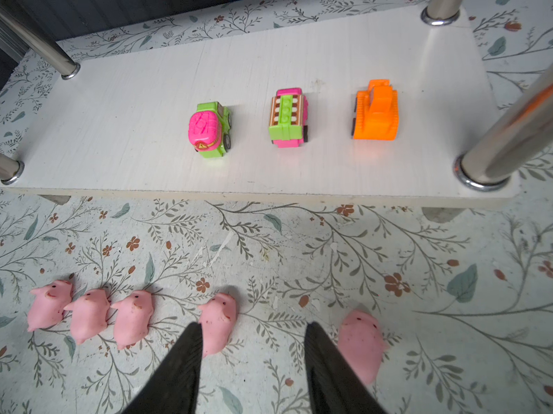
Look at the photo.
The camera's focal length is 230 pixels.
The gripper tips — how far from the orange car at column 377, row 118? 0.155 m
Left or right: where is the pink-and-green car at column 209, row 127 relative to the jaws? left
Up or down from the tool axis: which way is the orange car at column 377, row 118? up
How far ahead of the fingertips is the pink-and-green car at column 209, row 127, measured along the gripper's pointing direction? 0.131 m
